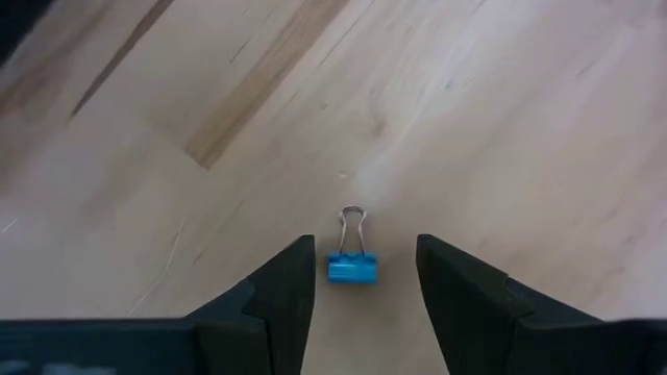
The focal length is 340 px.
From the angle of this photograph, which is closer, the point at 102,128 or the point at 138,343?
the point at 138,343

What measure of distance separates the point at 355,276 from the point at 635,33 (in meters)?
0.148

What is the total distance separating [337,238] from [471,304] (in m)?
0.060

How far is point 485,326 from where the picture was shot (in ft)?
0.218

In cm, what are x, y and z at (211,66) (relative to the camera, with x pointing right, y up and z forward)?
(-4.4, 4.4, 11.8)

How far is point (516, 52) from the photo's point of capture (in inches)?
5.12

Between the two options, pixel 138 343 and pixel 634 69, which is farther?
pixel 634 69

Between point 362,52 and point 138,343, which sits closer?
point 138,343

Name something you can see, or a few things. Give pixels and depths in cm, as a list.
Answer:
- small blue binder clip [352,267]: 11.4 cm

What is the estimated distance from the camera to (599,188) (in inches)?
5.28

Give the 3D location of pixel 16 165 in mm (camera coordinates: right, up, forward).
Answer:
(-107, 9, 112)

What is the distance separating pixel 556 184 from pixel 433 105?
5.9cm

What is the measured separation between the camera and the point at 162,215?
0.117 m

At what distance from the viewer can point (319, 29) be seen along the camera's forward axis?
12.2 cm

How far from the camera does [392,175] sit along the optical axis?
0.412 feet

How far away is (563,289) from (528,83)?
82mm

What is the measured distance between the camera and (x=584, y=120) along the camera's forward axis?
13.3cm

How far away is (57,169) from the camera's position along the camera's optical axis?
113 mm
